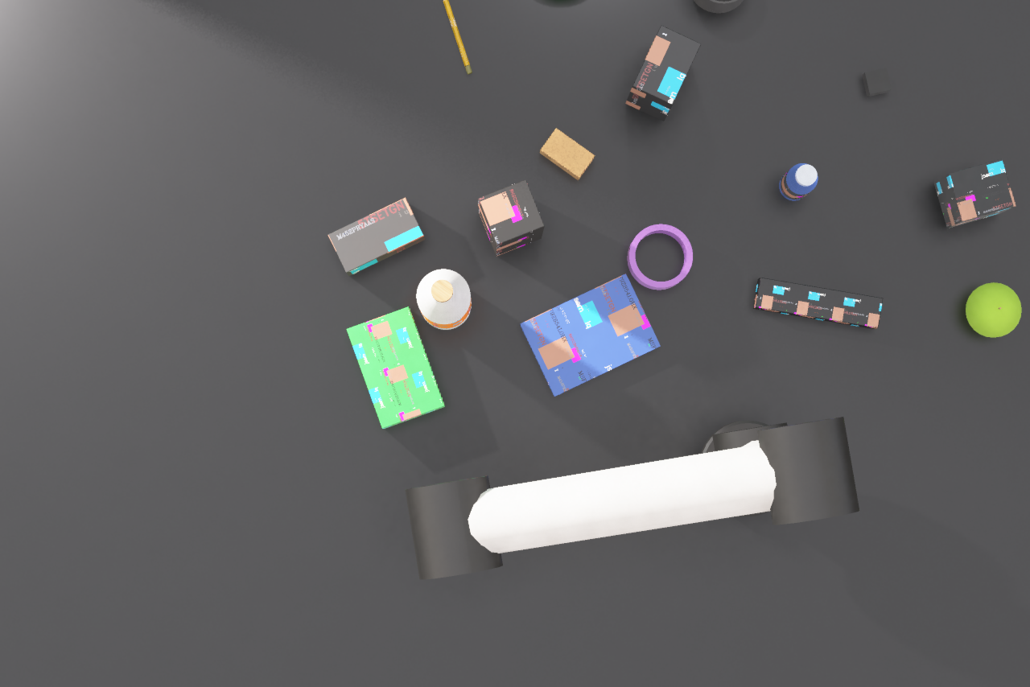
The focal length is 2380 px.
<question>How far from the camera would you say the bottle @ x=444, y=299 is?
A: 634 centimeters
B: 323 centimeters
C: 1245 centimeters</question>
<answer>B</answer>
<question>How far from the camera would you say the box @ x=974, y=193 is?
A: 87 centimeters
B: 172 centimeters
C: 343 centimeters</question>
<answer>C</answer>
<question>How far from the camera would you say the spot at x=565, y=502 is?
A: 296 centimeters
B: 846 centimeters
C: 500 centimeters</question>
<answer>A</answer>
